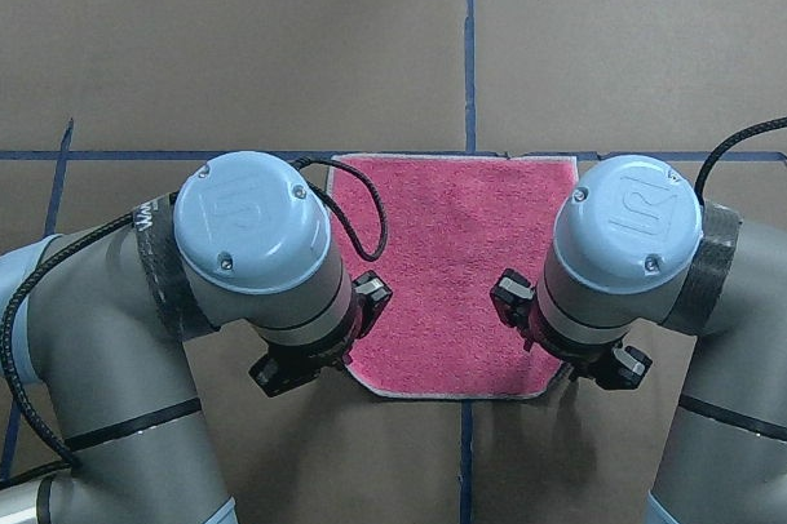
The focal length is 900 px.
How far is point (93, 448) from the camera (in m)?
0.482
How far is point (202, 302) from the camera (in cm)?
49.9
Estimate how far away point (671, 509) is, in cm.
51.3
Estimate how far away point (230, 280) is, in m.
0.483
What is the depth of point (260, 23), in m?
0.945
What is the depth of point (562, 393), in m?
0.814
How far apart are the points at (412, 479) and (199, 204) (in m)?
0.389
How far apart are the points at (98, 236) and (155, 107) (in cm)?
45.5
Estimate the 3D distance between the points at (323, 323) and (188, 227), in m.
0.139
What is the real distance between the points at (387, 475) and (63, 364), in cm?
35.8
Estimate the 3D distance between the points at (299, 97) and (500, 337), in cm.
32.8
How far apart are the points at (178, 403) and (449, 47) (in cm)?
55.1
